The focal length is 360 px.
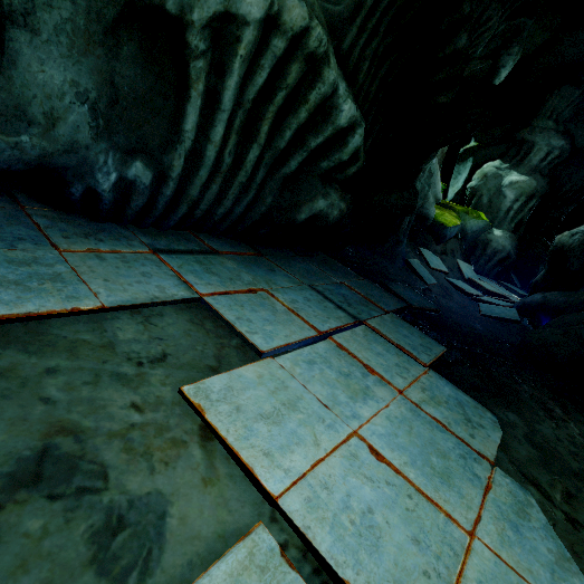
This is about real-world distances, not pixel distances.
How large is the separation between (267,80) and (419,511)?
3.72 metres

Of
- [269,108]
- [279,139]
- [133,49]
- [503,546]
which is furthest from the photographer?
[279,139]

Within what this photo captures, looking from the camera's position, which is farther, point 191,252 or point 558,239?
point 558,239

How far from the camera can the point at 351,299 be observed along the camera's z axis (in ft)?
14.7

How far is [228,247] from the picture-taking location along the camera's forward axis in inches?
172

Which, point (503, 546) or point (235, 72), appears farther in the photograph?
point (235, 72)

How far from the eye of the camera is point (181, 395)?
2.05m

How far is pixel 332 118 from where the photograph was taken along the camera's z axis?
3.64m

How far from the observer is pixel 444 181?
1476 cm

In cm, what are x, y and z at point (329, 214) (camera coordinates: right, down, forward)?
(45, -90, 412)

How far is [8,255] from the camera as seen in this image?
2503mm

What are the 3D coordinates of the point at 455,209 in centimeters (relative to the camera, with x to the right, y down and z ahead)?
(521, -264, 1116)

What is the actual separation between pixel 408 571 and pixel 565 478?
1.86m

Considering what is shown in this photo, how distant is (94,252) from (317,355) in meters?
2.04

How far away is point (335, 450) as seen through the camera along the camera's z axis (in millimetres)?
2094

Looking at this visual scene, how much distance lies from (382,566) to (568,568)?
1.22 m

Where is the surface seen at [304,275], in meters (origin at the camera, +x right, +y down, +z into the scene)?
(0.17, -0.23, 4.65)

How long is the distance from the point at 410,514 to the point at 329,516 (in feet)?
1.65

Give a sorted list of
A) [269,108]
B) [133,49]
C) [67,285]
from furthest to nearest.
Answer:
[269,108] > [133,49] > [67,285]

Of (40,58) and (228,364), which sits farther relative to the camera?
(40,58)

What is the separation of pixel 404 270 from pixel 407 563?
22.8 feet

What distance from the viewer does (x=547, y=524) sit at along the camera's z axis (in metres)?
2.19

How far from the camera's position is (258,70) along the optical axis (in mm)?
3251
